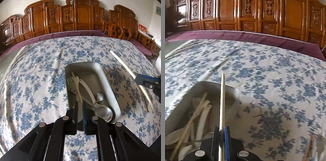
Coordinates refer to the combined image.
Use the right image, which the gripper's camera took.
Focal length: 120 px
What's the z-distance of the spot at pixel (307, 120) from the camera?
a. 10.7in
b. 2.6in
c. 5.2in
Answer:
a
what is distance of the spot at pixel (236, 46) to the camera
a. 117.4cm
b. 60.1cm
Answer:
b
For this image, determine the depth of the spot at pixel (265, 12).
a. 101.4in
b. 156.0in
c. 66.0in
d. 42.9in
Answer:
d
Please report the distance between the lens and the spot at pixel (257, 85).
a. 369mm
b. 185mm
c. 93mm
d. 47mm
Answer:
a
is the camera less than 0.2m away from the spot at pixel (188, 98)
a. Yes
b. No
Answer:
b
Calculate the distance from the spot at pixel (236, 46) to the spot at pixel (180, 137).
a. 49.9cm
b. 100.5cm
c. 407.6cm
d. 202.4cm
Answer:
a
